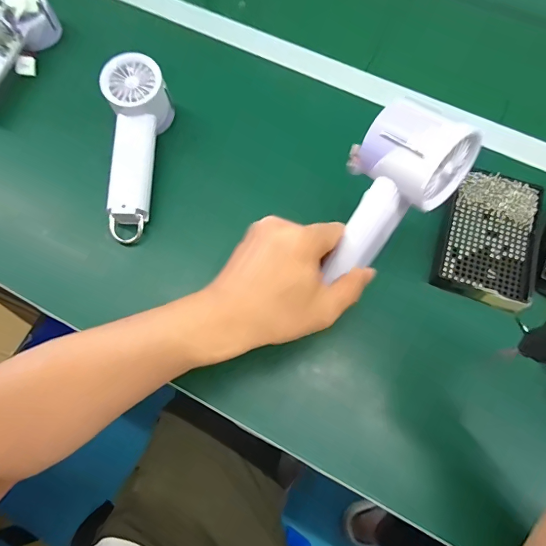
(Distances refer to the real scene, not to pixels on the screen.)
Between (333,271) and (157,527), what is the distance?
0.365 metres

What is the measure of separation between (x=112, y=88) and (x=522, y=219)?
1.476ft

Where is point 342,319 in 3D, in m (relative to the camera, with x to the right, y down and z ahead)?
(0.084, 0.055, 0.470)

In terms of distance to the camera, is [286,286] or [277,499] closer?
[286,286]

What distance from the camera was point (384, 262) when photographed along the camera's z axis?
18.22 inches

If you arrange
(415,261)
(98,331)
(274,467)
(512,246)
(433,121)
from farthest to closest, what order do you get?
1. (274,467)
2. (415,261)
3. (512,246)
4. (98,331)
5. (433,121)

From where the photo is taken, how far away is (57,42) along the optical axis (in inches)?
20.09

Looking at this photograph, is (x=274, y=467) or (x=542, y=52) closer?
(x=542, y=52)

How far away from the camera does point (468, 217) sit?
41.0 centimetres

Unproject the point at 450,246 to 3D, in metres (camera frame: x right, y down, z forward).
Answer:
(0.181, -0.027, 0.399)

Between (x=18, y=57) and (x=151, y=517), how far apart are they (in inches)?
22.49

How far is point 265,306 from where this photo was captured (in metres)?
0.270

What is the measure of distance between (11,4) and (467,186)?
1.881ft

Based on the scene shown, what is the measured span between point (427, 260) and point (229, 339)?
27.3 cm

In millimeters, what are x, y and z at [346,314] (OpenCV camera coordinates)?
(89, 50, 469)

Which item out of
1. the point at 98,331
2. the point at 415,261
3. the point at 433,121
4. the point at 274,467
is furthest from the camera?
the point at 274,467

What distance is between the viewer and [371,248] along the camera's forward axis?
0.313 m

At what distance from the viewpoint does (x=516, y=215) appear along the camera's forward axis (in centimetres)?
40.7

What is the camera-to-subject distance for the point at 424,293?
1.465 feet

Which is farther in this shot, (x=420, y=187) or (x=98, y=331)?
(x=98, y=331)

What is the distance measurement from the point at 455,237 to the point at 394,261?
0.249 feet

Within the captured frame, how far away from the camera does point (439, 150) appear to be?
257 millimetres

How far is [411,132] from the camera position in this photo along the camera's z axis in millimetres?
266
